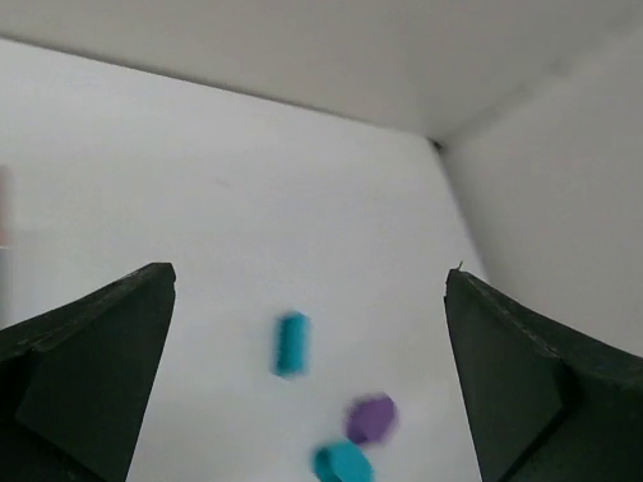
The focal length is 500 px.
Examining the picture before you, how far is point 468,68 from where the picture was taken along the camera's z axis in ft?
2.58

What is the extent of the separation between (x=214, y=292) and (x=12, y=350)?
0.45 meters

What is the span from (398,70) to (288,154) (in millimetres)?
214

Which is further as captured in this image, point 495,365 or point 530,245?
point 530,245

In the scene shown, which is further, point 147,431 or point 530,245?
point 530,245

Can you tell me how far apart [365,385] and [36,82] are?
48.9cm

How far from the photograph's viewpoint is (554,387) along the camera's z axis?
0.08 metres

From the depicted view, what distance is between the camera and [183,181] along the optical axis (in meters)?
0.56

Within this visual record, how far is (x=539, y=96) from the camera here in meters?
0.89

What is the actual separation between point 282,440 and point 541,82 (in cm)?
75.4

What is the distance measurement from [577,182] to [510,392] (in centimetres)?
86.0

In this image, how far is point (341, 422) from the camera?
1.859 ft

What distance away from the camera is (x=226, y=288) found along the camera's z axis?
0.54m

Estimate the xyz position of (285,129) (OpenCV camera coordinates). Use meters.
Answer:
(-0.052, -0.161, 0.717)

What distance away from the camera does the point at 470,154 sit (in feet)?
3.26

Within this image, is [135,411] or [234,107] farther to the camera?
[234,107]

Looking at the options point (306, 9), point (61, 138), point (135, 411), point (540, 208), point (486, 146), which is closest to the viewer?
point (135, 411)

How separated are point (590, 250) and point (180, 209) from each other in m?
0.68

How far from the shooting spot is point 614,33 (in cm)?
79.4

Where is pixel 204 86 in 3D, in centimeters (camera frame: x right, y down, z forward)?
(-15.2, -20.2, 64.6)

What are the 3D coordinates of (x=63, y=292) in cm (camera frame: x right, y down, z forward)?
(-22.0, 4.4, 42.8)

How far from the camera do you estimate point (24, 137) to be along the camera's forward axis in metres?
0.46

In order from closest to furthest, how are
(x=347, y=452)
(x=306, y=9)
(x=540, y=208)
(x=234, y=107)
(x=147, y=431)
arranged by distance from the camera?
(x=147, y=431) < (x=347, y=452) < (x=306, y=9) < (x=234, y=107) < (x=540, y=208)
